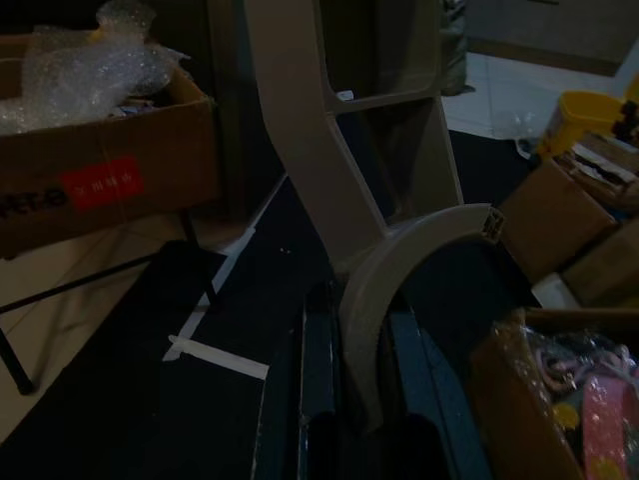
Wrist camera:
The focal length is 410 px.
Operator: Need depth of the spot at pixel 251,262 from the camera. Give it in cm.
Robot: Roughly 108.2 centimeters.
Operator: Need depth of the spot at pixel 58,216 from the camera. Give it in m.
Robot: Close to 0.554 meters.
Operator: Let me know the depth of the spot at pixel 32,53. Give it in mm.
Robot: Looks like 619 millimeters.
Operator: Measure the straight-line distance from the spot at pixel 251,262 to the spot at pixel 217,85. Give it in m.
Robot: Approximately 0.447 meters.
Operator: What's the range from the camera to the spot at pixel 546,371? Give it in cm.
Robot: 53.6 centimeters from the camera.
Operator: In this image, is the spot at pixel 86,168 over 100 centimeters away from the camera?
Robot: no
